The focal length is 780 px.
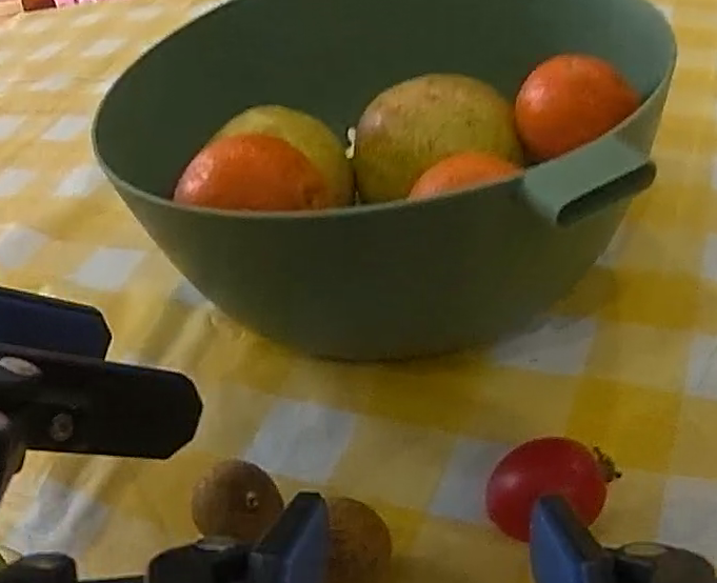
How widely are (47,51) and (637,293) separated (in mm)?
506

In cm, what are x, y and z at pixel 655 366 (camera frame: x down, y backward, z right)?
(2.3, -23.3, 9.2)

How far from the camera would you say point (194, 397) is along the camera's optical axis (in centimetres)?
15.9

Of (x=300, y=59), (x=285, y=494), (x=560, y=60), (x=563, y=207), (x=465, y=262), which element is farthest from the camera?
(x=300, y=59)

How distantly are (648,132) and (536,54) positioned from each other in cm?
12.0

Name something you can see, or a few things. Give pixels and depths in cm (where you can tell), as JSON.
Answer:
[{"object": "tomato", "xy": [545, 483]}, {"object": "bowl", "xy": [380, 278], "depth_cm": 20.3}]

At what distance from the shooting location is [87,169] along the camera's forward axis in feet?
1.31

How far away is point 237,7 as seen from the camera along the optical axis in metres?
0.32

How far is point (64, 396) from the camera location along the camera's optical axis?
134mm

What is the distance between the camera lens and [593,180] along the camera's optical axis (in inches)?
7.00

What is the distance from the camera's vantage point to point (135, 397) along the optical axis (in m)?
0.15

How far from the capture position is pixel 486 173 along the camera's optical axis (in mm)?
220

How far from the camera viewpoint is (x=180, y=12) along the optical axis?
0.57 metres

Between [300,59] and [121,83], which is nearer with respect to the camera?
[121,83]

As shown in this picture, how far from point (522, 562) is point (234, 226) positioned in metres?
0.11

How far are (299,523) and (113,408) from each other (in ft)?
0.16

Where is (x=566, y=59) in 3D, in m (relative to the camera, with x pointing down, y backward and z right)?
(-0.078, -0.249, 0.068)

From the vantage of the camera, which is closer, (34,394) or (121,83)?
(34,394)
